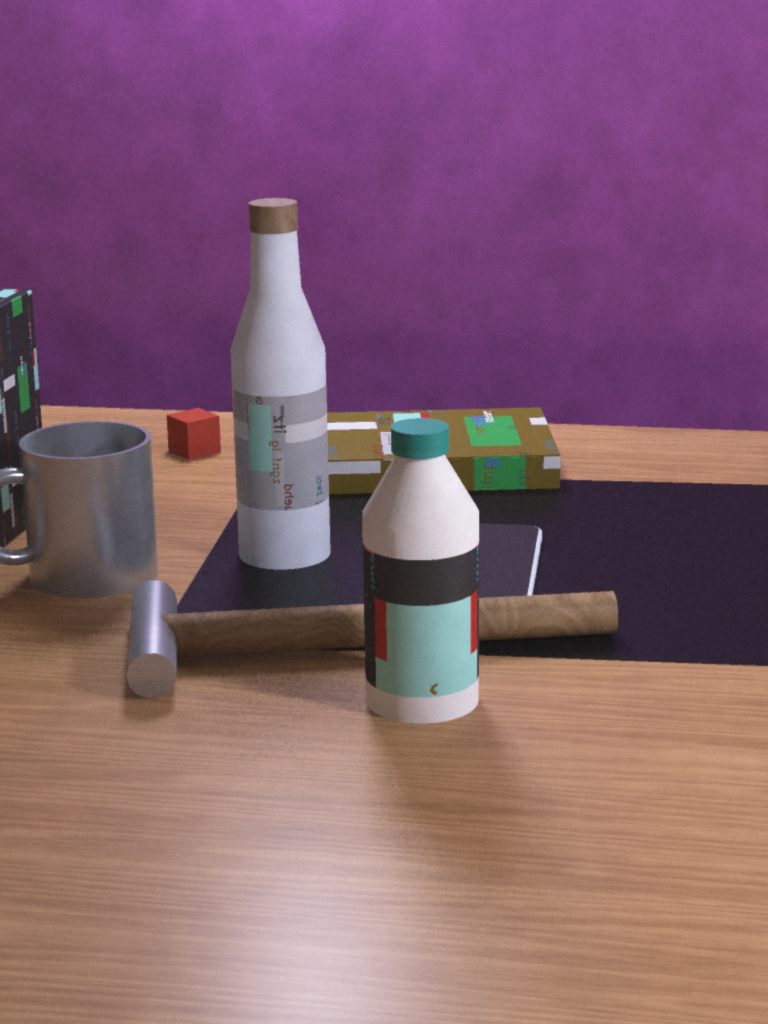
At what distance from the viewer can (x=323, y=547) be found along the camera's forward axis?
1.218m

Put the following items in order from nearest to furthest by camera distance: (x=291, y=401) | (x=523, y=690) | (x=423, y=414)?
(x=523, y=690)
(x=291, y=401)
(x=423, y=414)

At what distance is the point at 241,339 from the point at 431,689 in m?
0.298

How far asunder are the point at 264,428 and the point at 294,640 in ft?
0.552

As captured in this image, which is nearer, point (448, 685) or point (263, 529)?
point (448, 685)

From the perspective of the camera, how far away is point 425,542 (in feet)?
3.139

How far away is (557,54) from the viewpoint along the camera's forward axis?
5.232 feet

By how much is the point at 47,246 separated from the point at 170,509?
500 millimetres

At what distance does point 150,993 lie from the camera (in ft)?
2.482

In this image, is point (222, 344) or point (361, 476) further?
point (222, 344)

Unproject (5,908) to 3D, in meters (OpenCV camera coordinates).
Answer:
(-0.165, 0.173, 0.820)

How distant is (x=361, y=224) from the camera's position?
1673mm

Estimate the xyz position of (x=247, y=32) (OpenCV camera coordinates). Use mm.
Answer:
(-119, -417, 1635)

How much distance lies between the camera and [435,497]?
0.959 m

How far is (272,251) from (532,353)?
566 millimetres

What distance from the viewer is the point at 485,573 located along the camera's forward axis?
117.2 centimetres

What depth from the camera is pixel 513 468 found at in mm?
1348
